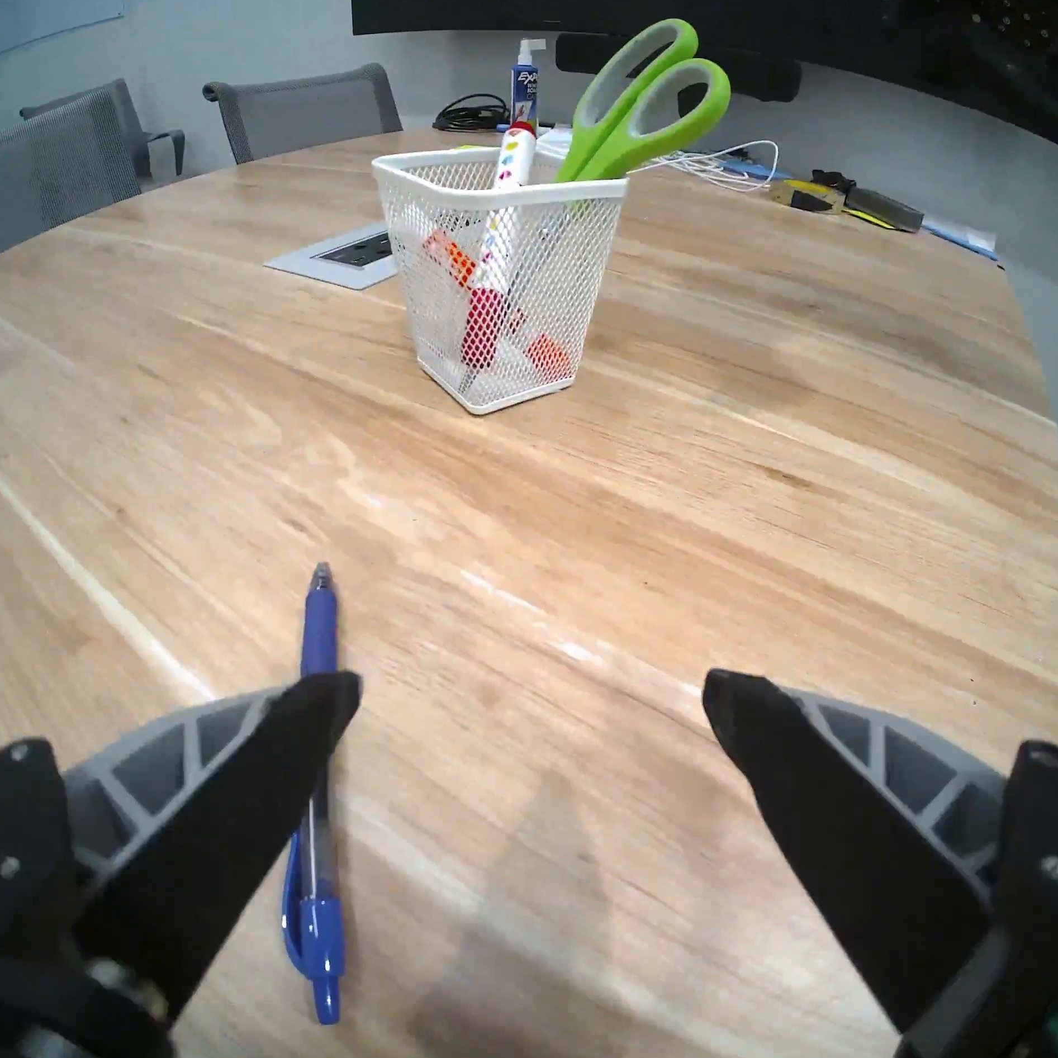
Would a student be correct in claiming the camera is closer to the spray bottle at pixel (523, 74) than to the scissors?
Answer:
no
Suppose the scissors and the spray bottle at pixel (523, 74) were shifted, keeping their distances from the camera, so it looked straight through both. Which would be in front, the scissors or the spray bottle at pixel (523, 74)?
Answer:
the scissors
